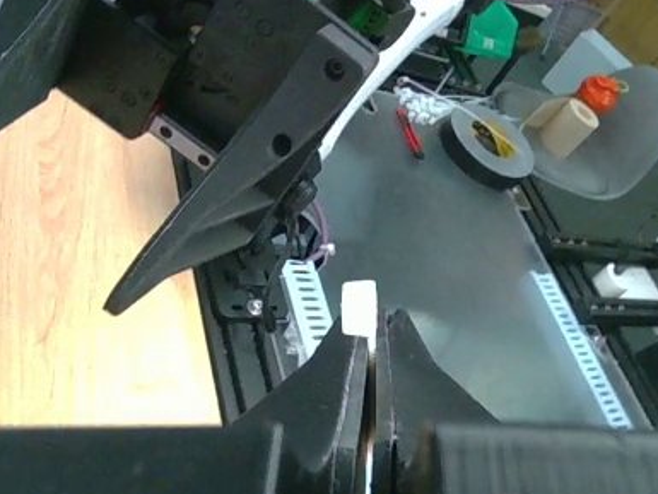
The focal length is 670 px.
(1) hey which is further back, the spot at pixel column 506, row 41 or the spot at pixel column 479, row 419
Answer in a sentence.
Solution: Comparing the spot at pixel column 506, row 41 with the spot at pixel column 479, row 419, the object at greater depth is the spot at pixel column 506, row 41.
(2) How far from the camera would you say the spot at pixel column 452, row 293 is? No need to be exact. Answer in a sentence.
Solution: From the lens, the spot at pixel column 452, row 293 is about 31 in away.
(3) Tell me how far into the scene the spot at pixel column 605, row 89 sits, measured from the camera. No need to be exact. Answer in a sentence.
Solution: The camera's distance to the spot at pixel column 605, row 89 comes out to 60 in.
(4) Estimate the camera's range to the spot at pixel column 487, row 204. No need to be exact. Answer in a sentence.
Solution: Looking through the camera, the spot at pixel column 487, row 204 is about 37 in away.
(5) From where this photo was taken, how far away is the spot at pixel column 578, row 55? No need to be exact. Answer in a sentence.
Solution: The picture puts the spot at pixel column 578, row 55 at a depth of 125 in.
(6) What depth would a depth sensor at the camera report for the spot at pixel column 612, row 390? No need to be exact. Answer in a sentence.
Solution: From where the picture was taken, the spot at pixel column 612, row 390 is about 32 in away.
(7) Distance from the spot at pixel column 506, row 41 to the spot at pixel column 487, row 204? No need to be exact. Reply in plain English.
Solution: Straight-line distance, the spot at pixel column 487, row 204 to the spot at pixel column 506, row 41: 16 in.
